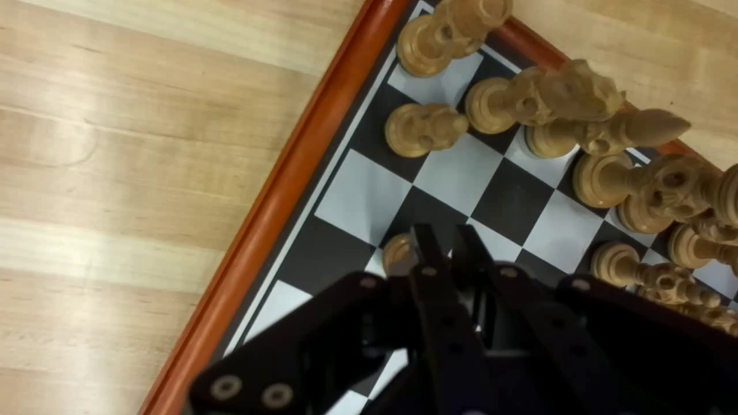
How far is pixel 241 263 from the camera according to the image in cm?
22.6

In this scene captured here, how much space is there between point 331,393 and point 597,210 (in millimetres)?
217

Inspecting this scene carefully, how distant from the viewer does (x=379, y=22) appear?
221mm

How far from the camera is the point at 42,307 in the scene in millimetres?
224

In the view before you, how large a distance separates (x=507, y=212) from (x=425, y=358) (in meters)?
0.177

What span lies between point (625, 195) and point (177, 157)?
0.249 m

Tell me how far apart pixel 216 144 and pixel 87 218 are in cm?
7.6

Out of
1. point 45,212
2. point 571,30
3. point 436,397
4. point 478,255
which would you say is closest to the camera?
point 436,397

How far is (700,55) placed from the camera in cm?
28.1

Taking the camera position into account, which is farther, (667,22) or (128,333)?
(667,22)

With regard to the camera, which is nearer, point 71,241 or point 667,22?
point 71,241

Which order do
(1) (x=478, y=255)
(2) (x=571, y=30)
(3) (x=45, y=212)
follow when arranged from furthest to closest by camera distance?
(2) (x=571, y=30), (3) (x=45, y=212), (1) (x=478, y=255)

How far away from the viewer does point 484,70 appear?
232mm

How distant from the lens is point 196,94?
22.3cm

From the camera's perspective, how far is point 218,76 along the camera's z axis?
0.736 feet

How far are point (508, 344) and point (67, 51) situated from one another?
0.239m

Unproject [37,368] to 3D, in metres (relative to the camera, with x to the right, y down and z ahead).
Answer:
(-0.179, 0.086, 0.228)

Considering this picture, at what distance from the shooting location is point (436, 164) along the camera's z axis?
23.4 cm

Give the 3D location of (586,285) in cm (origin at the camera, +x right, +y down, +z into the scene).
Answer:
(6.0, 2.1, 11.8)

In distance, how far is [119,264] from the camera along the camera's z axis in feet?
0.748

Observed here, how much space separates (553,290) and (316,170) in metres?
0.135

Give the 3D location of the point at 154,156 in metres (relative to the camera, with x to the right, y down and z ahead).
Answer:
(-0.114, -0.028, 0.224)

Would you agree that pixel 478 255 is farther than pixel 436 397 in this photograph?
Yes
